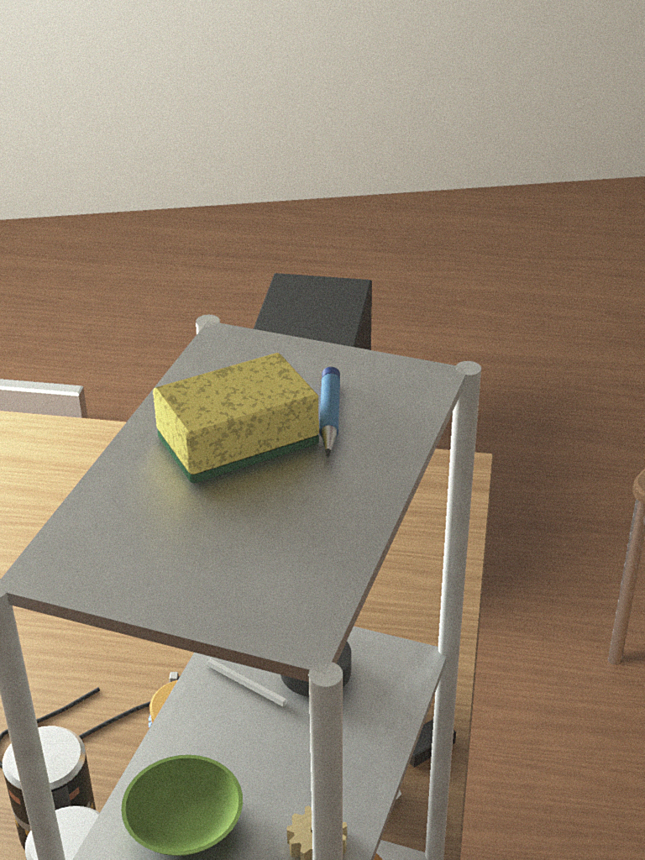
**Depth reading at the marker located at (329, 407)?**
0.81 m

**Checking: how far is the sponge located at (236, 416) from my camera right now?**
0.76 m

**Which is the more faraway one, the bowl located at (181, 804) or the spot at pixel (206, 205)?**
the spot at pixel (206, 205)

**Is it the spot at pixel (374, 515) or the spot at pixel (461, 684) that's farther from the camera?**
the spot at pixel (461, 684)

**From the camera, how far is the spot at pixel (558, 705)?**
2.57 m

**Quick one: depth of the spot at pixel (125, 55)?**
4.03 m

